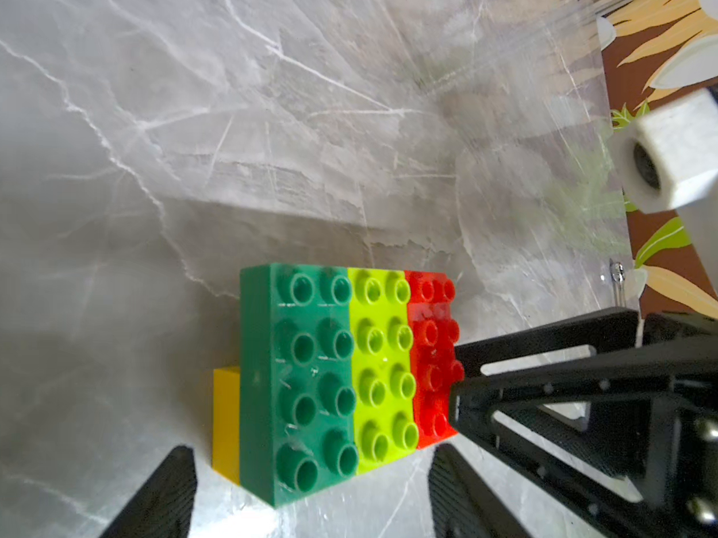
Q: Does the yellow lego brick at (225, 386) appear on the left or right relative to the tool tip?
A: left
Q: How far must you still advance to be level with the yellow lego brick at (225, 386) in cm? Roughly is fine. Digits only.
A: 4
